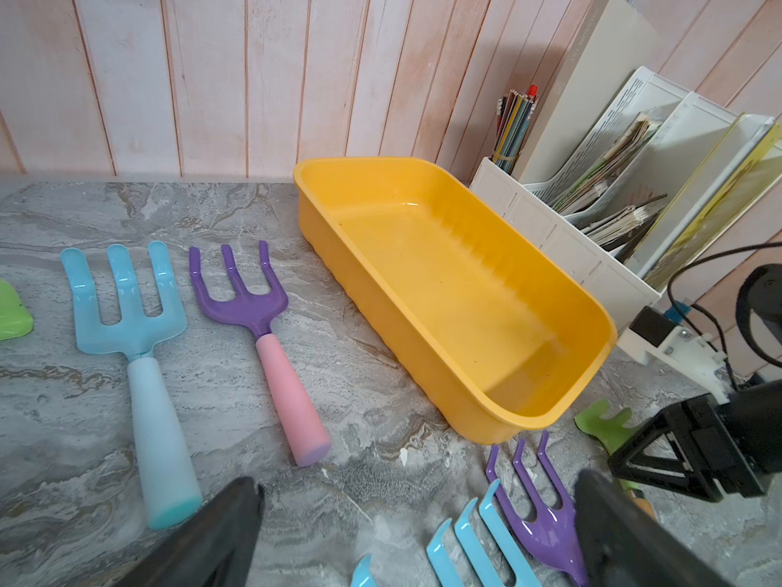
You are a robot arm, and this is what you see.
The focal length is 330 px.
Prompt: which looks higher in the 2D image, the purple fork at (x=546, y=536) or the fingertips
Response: the fingertips

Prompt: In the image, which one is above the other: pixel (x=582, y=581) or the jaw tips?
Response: the jaw tips

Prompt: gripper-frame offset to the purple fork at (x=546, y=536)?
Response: 4.0 in right, 7.1 in down, 3.4 in forward

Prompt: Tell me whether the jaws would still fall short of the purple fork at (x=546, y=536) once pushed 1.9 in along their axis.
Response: yes

